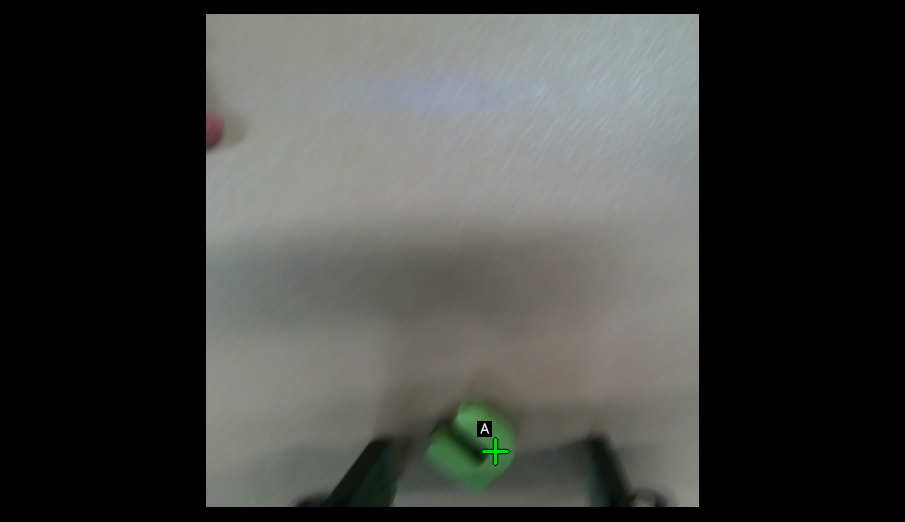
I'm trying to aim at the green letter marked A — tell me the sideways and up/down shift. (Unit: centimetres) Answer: right 0.3 centimetres, up 1.2 centimetres
